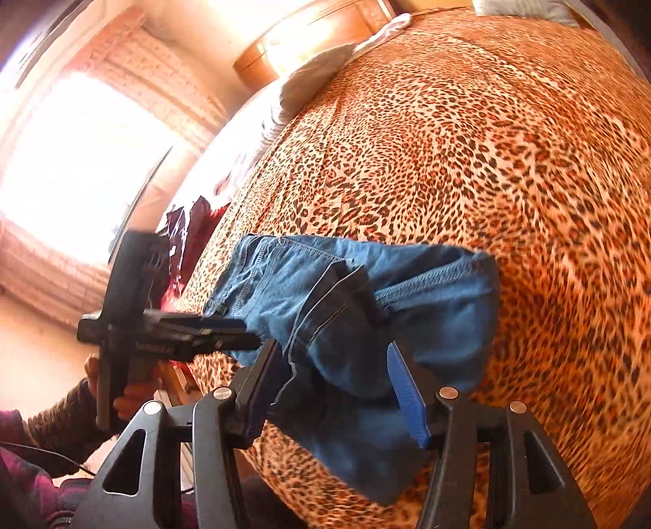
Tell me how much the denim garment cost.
Can't tell from the photo

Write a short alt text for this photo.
Grippers near denim on a leopard-print bed

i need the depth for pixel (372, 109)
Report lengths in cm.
39.7 cm.

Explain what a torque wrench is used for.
A torque wrench is used to tighten a bolt or nut to a specific torque.

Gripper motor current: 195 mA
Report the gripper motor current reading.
The gripper motor current is 195 mA.

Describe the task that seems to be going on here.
Someone seems to be using hand-held grippers to fold or arrange a denim garment on a bed.

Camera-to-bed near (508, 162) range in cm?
20.7 cm.

